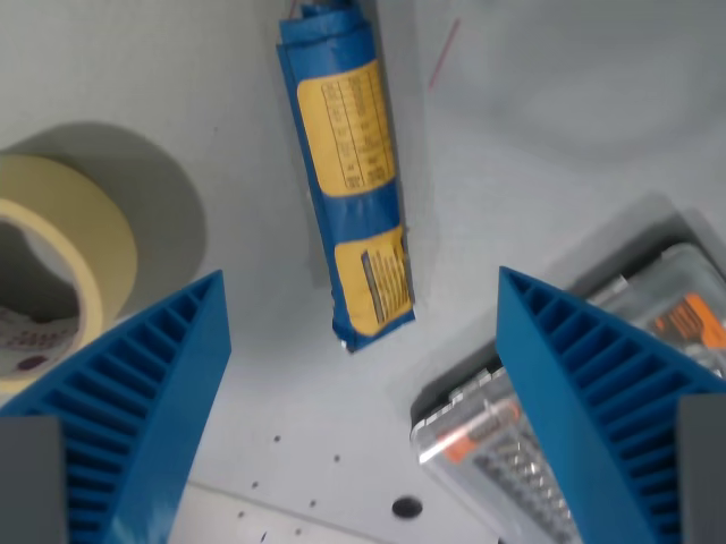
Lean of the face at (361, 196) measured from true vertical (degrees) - 85 degrees
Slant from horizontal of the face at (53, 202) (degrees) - 89 degrees
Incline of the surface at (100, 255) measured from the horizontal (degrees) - 89 degrees
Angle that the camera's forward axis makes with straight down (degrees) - 26 degrees
